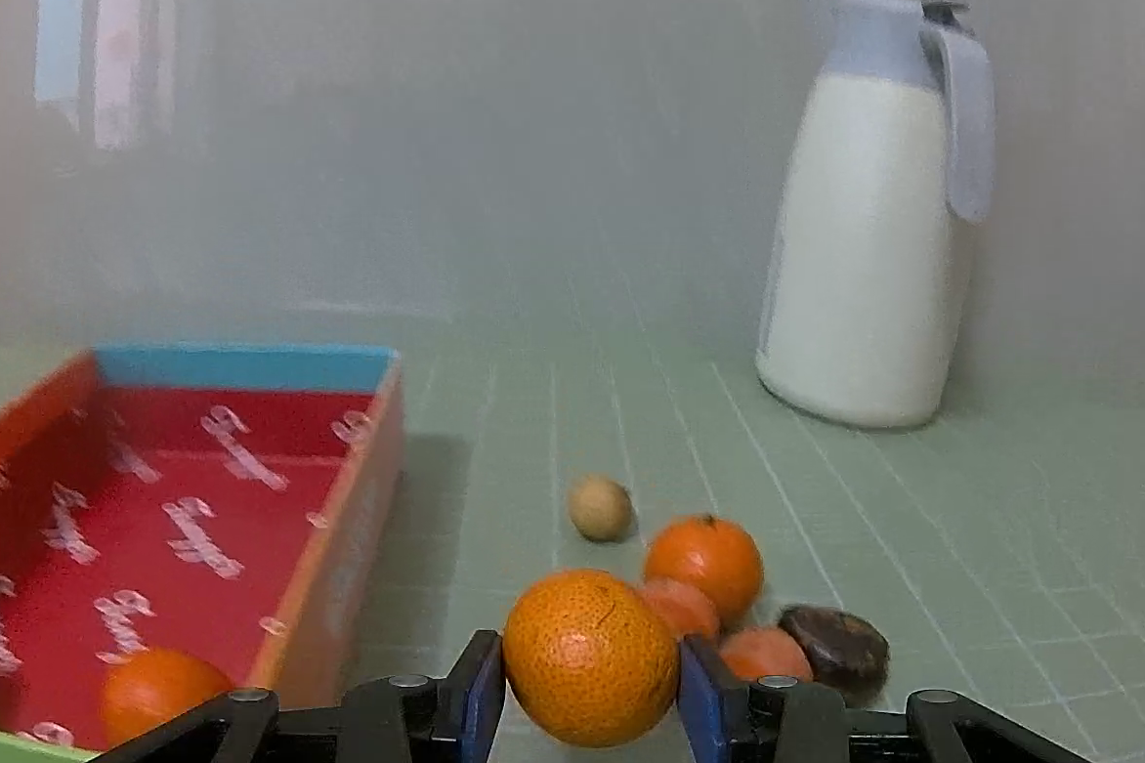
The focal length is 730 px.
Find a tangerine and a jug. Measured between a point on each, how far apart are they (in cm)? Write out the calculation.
Tangerine: pixel (703, 551), depth ≈ 24.7 cm
Jug: pixel (888, 185), depth ≈ 37.1 cm
Offset across the image ≈ 23.3 cm
Depth offset = 37.1 − 24.7 = 12.4 cm
Total distance = √(offset across the image² + depth offset²) = √(23.3² + 12.4²) = 26.4 cm
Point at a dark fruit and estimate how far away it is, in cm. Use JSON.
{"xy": [845, 648], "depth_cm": 21.7}
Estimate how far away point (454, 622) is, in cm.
25.5
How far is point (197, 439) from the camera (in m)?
0.331
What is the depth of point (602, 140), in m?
0.479
